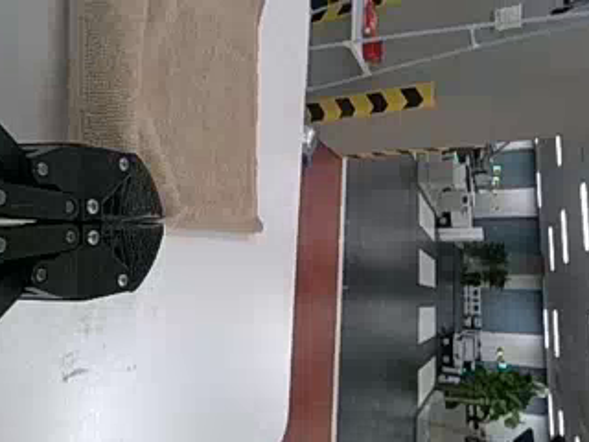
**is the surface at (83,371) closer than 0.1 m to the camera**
No

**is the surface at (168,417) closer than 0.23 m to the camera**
No

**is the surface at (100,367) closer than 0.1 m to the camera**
No

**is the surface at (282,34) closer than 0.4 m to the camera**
No

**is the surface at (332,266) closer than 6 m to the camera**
Yes

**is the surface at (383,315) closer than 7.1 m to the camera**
Yes

